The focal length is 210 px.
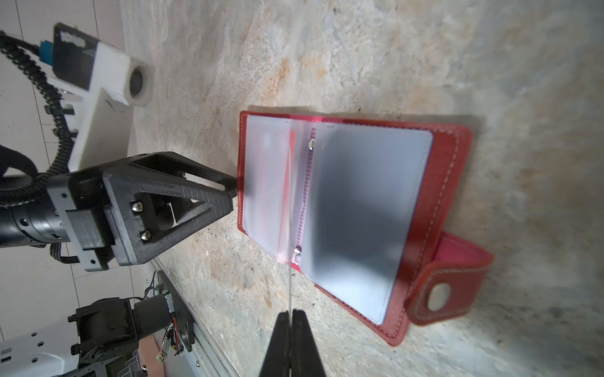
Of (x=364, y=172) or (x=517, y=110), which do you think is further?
(x=364, y=172)

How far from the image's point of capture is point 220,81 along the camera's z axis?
21.6 cm

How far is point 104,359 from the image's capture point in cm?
33.9

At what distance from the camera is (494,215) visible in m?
0.082

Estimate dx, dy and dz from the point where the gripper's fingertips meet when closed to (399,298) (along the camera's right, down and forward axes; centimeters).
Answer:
(5.5, -0.6, 1.2)

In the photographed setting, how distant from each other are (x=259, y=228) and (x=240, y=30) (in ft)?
0.522

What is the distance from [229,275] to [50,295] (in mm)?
644

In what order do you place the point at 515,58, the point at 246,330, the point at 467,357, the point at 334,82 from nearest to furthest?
1. the point at 515,58
2. the point at 467,357
3. the point at 334,82
4. the point at 246,330

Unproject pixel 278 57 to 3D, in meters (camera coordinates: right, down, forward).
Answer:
(-0.009, -0.099, 0.153)

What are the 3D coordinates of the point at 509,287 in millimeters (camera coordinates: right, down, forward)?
(84, 30, 81)

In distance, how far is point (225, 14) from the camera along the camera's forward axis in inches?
7.63

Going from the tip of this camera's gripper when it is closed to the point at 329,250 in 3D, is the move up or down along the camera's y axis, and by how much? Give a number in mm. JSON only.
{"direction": "up", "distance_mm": 22}

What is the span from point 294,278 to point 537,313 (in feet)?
0.427

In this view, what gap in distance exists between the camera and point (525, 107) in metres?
0.073

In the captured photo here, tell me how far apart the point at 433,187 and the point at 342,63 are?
0.261 ft

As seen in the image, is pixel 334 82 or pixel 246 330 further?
pixel 246 330

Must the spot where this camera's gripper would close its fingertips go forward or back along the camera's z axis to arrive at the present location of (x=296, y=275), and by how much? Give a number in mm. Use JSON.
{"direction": "forward", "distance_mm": 75}

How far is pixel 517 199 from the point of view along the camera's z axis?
7.7cm

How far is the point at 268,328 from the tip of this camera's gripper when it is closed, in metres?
0.133

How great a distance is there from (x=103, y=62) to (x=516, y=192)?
228 mm

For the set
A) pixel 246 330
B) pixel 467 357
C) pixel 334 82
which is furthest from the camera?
pixel 246 330

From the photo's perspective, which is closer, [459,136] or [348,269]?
[459,136]

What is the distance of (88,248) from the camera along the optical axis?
5.69 inches

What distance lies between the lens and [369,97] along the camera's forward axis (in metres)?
0.110

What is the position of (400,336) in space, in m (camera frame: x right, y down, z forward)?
(0.056, 0.064, 0.109)

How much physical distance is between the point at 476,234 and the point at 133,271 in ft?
2.816

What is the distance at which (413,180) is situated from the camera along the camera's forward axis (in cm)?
9.4
